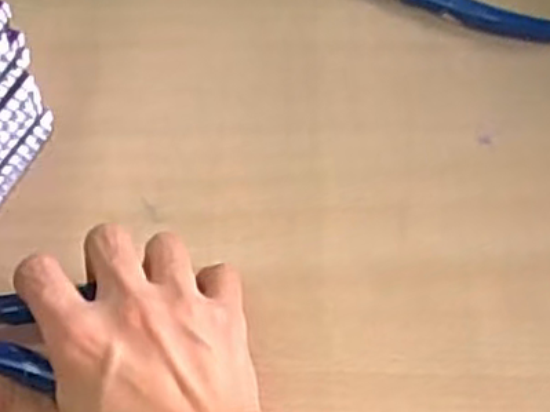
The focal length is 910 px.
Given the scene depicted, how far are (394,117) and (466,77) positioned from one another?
0.159 ft

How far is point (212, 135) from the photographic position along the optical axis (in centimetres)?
49.0

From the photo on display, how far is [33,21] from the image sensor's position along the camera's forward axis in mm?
523

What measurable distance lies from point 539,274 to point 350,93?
0.462 feet

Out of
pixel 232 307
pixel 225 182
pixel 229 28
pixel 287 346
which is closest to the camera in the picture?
pixel 232 307

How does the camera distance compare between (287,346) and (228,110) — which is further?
(228,110)

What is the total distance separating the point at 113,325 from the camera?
36.1 centimetres

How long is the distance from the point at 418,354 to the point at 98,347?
15.2 cm

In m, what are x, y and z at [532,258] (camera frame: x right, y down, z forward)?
(0.128, 0.026, 0.447)

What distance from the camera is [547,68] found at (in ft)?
1.652

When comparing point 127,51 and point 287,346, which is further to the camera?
point 127,51

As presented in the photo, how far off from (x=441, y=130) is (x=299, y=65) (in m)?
0.089

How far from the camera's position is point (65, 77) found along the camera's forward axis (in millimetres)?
504

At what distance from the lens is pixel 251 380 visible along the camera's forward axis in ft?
1.258

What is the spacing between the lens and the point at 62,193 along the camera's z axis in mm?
467

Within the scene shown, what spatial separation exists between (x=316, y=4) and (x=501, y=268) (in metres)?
0.193

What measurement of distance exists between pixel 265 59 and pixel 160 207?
4.30 inches

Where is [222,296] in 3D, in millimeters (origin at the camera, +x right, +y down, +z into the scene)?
(-22, 39, 391)

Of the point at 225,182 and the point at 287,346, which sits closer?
the point at 287,346

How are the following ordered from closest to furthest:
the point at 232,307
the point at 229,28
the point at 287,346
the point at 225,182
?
the point at 232,307
the point at 287,346
the point at 225,182
the point at 229,28

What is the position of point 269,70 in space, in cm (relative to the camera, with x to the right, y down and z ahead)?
(-0.3, -7.6, 50.9)

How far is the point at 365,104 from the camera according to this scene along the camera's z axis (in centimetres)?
49.1

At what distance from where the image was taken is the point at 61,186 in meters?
0.470
